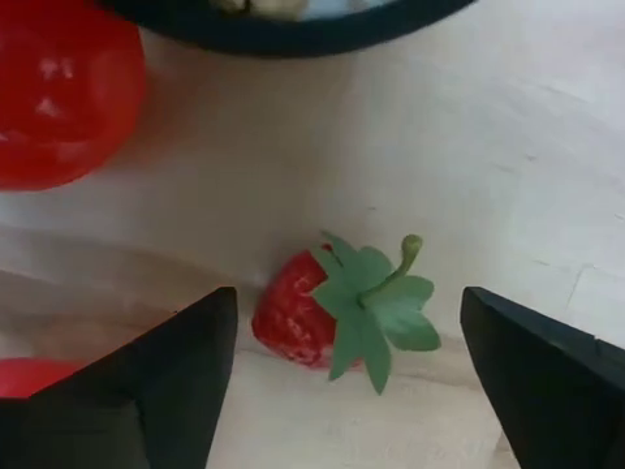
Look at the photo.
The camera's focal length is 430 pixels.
Prompt: How far away does the red fruit @ (17,84) sit from the point where this was shot in centimeters? Just the number.
Response: 7.1

Prompt: fingertips—the small strawberry @ (330,313) distance in centimeters? Just the number.
Response: 0.9

Prompt: how far is the red fruit @ (17,84) off the gripper centerline, left or right in centimeters? Just the number. Positive means left.
Response: 6.2

